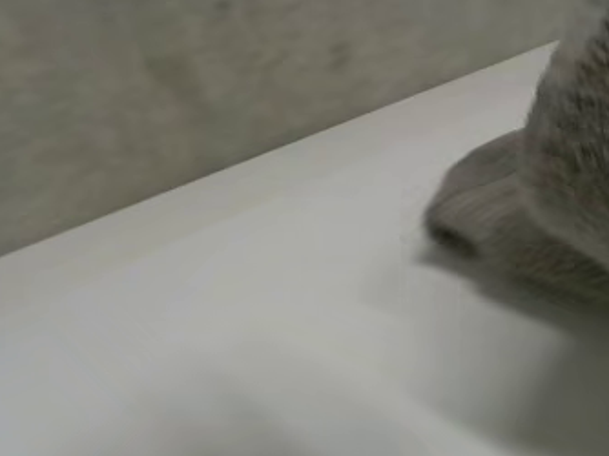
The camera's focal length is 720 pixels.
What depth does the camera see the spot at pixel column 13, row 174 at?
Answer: 25.1in
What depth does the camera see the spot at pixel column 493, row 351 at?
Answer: 12.7in
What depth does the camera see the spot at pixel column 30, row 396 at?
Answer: 15.3in
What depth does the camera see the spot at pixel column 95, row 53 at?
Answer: 25.5in
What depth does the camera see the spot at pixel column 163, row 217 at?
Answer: 24.1in
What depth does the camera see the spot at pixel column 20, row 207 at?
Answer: 25.4in
